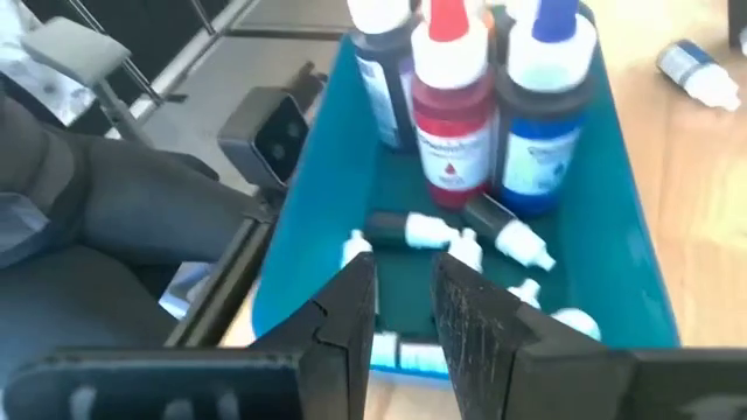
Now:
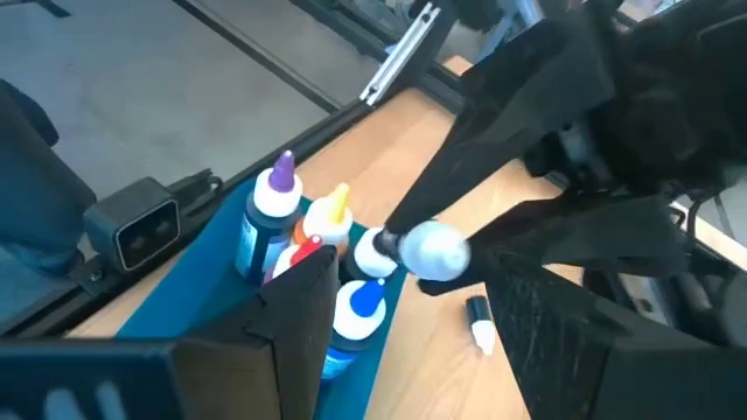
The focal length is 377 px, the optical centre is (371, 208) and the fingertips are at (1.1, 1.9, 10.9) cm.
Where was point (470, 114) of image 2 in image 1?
out of view
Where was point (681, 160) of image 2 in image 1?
out of view
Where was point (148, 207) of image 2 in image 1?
[267, 111]
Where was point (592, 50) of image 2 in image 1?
out of view
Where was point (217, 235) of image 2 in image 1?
[341, 104]
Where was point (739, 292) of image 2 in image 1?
out of view
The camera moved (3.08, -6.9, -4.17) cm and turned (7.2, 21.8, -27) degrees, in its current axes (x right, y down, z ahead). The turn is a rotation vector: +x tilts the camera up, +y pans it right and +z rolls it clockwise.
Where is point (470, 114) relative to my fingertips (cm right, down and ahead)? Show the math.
In image 1: out of view, so can't triangulate
Depth by eye ≈ 13.2 cm
Right of the camera = (x − centre x) × depth ÷ focal length = (470 − 371) × 13.2 ÷ 377 = 3.5 cm
Down from the camera = (y − centre y) × depth ÷ focal length = (114 − 208) × 13.2 ÷ 377 = -3.3 cm
From the fingertips = (right, down, depth) − fingertips = (3.5, -3.3, 13.2) − (1.1, 1.9, 10.9) = (2.4, -5.2, 2.3) cm
Would the fingertips close on that exact spot? no
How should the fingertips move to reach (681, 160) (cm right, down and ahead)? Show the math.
In image 1: out of view, so can't triangulate
Depth by eye ≈ 12.2 cm
Right of the camera ≈ 10.2 cm
Down from the camera ≈ -1.6 cm
From the fingertips = (right, down, depth) − fingertips = (10.2, -1.6, 12.2) − (1.1, 1.9, 10.9) = (9.1, -3.5, 1.3) cm
Would the fingertips close on that exact spot? no
